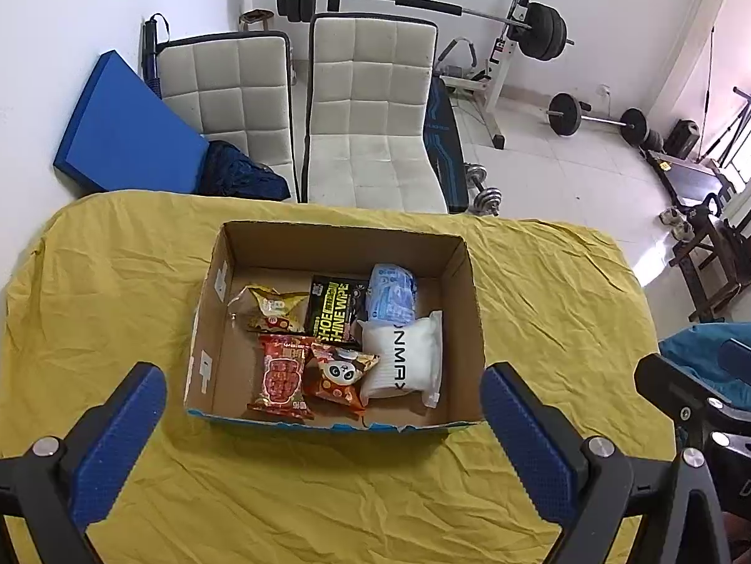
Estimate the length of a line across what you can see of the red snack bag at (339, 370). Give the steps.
Real size ≈ 6.8 cm
Endpoints: (332, 401), (345, 348)
Apparent size = √((345 − 332)² + (401 − 348)²) = 55 px
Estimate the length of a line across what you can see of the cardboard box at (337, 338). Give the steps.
Real size ≈ 26.7 cm
Endpoints: (332, 429), (345, 226)
Apparent size = √((345 − 332)² + (429 − 226)²) = 203 px
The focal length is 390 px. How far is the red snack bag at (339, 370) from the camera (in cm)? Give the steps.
Depth = focal length × real size / apparent size = 390 × 6.8 / 55 = 48.2 cm
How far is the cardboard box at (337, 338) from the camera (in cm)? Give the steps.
Depth = focal length × real size / apparent size = 390 × 26.7 / 203 = 51.3 cm
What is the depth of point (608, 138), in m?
2.168
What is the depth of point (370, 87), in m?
1.136
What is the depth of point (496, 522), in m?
0.379
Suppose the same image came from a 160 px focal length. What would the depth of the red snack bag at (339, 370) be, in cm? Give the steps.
Depth = focal length × real size / apparent size = 160 × 6.8 / 55 = 19.8 cm
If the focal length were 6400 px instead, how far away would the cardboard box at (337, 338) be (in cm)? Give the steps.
Depth = focal length × real size / apparent size = 6400 × 26.7 / 203 = 841.8 cm
